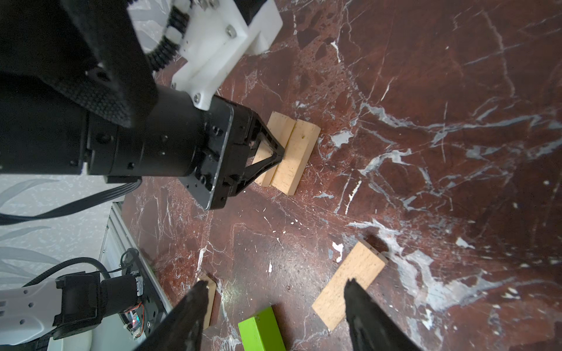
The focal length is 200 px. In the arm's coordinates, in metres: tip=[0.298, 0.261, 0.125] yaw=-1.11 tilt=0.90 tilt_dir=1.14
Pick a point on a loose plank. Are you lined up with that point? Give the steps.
Loose plank: at (356, 261)
Where the gripper would land if lowered vertically: (343, 256)
Error right in the picture: about 0.011 m
Error up in the picture: about -0.003 m
Picture right, in the arm's axes = (cos(yaw), sin(yaw)) = (cos(-1.11), sin(-1.11)) = (0.445, -0.896)
Picture up, in the arm's axes = (-sin(yaw), cos(yaw)) = (0.896, 0.445)
Move = error right * picture right + error up * picture up = 0.011 * (0.445, -0.896) + (-0.003) * (0.896, 0.445) = (0.002, -0.011) m
Target = tip + move = (0.298, 0.261) + (0.002, -0.011) = (0.300, 0.250) m
Distance to move = sqrt(0.002^2 + (-0.011)^2) = 0.011 m
Lined up (within 0.02 m)? 0.011 < 0.02, so yes
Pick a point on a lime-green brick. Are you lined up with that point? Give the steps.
Lime-green brick: at (261, 331)
Where the gripper would land if lowered vertically: (343, 256)
Error right in the picture: about -0.086 m
Error up in the picture: about -0.077 m
Picture right, in the arm's axes = (cos(yaw), sin(yaw)) = (cos(-1.11), sin(-1.11)) = (0.445, -0.896)
Picture up, in the arm's axes = (-sin(yaw), cos(yaw)) = (0.896, 0.445)
Move = error right * picture right + error up * picture up = -0.086 * (0.445, -0.896) + (-0.077) * (0.896, 0.445) = (-0.107, 0.043) m
Target = tip + move = (0.298, 0.261) + (-0.107, 0.043) = (0.191, 0.304) m
Distance to move = sqrt((-0.107)^2 + 0.043^2) = 0.115 m
Lined up (within 0.02 m)? 0.115 >= 0.02, so no
